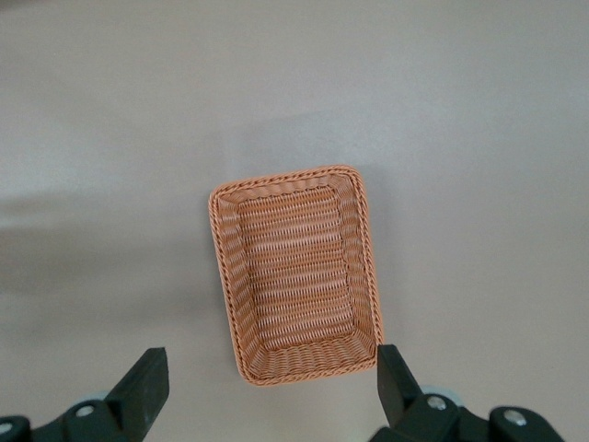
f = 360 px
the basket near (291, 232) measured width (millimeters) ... 240
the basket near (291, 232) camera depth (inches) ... 24.4
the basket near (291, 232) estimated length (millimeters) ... 339
